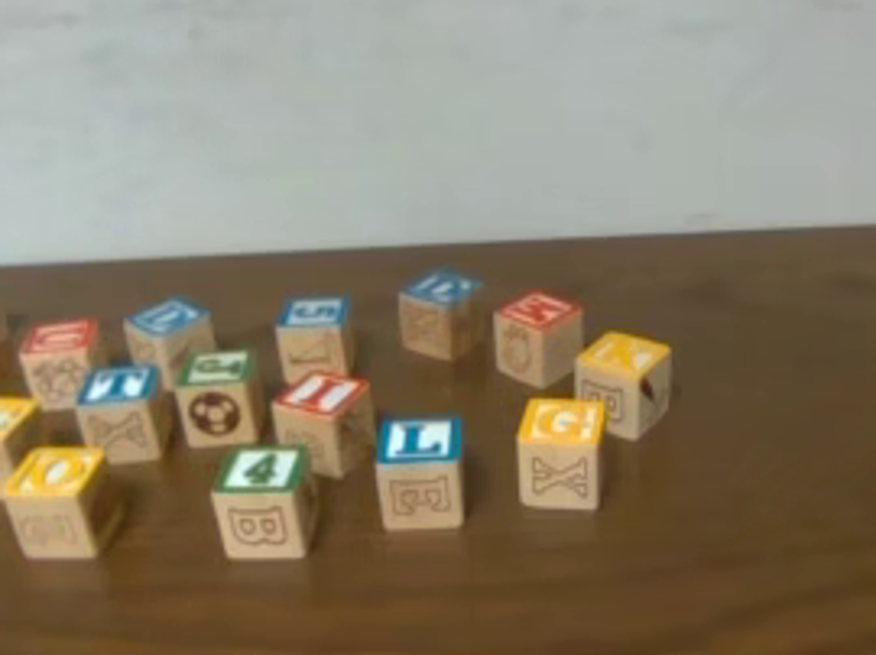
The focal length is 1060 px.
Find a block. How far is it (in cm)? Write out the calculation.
Location: (264, 484)
Edge pixels: (264, 449), (264, 559)
Size in pixels = 559 − 449 = 110 px
Actual size ≈ 4.0 cm
Distance from the camera = focal length × actual size / size in pixels = 1060 × 4.0 / 110 = 38.5 cm
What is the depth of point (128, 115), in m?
0.592
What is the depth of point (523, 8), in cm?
56.0
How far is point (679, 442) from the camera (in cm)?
43.5
